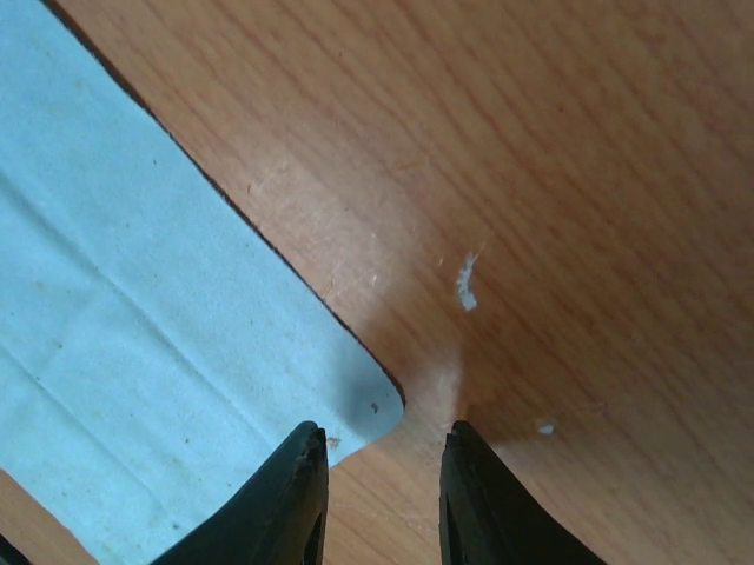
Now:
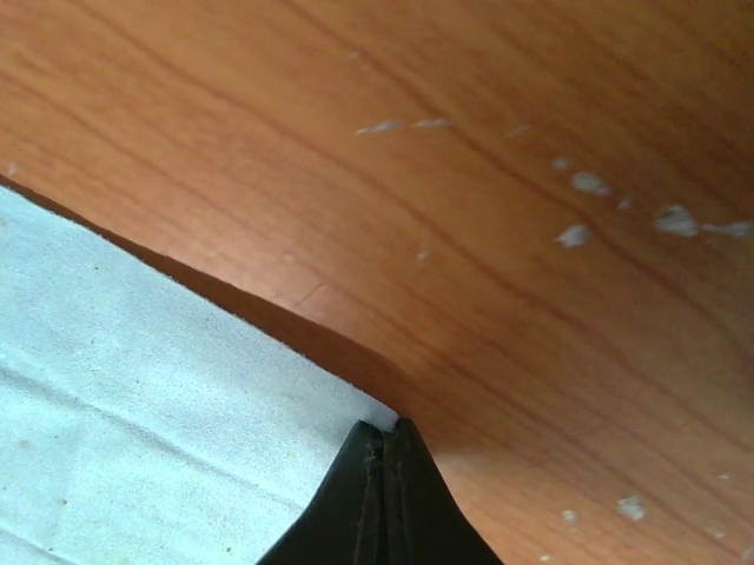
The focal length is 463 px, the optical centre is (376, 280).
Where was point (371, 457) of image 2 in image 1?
on the gripper
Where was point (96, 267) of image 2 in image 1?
moved
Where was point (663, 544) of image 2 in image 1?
out of view
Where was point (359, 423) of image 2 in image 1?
on the gripper
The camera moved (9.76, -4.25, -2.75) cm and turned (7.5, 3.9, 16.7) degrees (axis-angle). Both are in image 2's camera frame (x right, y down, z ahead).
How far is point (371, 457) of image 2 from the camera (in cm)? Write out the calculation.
Match in image 1: it moves with the camera, so can't triangulate
Depth ≈ 7.8 cm
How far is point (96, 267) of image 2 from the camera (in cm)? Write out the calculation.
Match in image 1: it moved, so can't triangulate
Depth ≈ 9.1 cm
